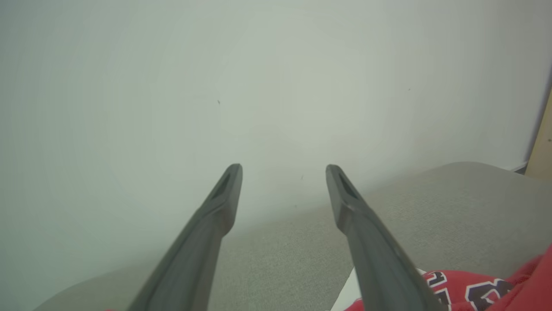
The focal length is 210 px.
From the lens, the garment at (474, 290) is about 19.8 cm away.
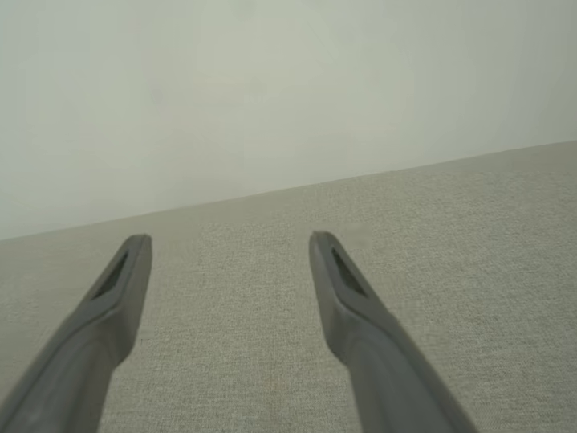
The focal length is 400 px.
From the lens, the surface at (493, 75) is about 58.9 cm away.
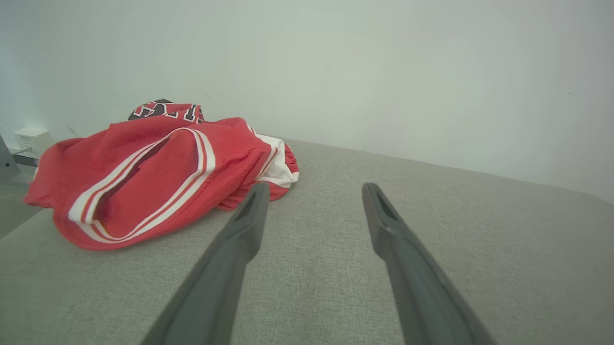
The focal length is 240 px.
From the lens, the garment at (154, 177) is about 23.0 cm away.
